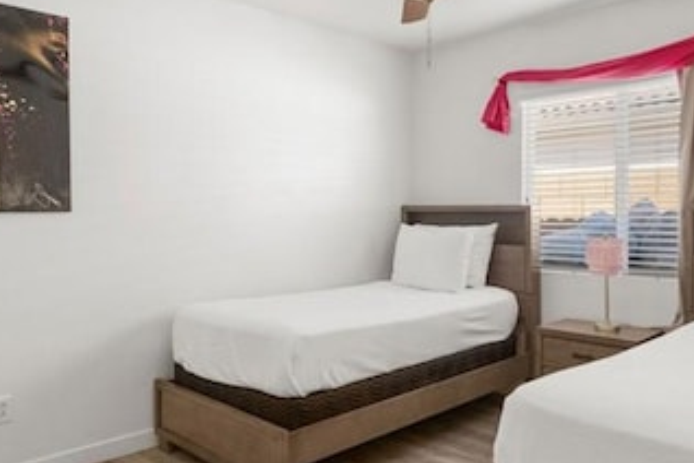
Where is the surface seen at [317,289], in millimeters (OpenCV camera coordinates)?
(-192, 376, 4191)

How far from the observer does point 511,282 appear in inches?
163

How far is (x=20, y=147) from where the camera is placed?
2.84 metres

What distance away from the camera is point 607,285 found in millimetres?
3654

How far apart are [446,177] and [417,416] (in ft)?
6.70

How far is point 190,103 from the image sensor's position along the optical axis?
11.4ft

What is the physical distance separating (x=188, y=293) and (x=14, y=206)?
101 centimetres

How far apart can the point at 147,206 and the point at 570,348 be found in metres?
2.36

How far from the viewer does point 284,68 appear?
13.0ft

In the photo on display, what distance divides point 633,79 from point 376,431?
2480mm

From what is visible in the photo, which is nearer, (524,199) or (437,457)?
(437,457)

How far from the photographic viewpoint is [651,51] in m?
3.48

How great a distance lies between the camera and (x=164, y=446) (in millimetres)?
3288

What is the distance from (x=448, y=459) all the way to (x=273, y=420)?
0.97m

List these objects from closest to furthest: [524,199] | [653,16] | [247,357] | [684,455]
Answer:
[684,455] → [247,357] → [653,16] → [524,199]

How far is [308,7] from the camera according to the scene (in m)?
3.81

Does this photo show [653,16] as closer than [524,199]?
Yes

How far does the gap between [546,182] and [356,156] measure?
130 cm

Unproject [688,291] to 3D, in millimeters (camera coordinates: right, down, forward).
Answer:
(1753, 304, 3246)

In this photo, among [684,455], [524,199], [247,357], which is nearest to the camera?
[684,455]

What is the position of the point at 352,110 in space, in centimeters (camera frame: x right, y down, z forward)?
(4, -85, 441)

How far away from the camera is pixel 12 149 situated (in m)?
2.82
